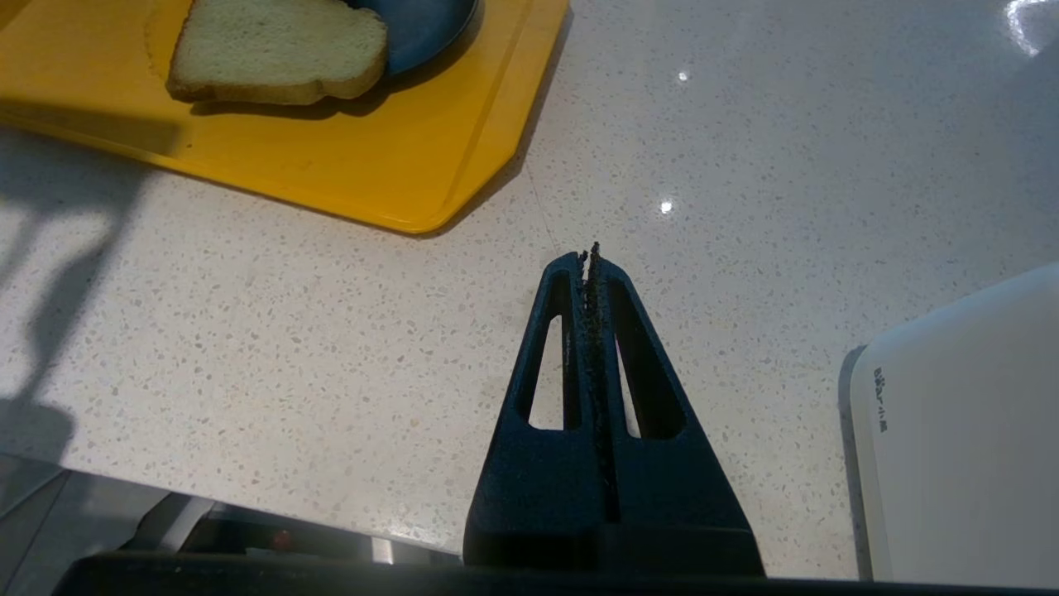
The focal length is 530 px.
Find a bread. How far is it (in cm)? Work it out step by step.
Position in the image: (266, 50)
Edges: (174, 52), (385, 52)
Apparent size = 385 - 174 = 211 px
Actual size: about 13.0 cm
Distance = focal length * actual size / apparent size = 530 * 13.0 / 211 = 32.7 cm
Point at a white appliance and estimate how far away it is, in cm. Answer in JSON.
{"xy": [954, 379], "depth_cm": 24.0}
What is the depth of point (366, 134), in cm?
36.6
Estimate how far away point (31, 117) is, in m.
0.349
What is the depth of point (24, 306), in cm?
29.7
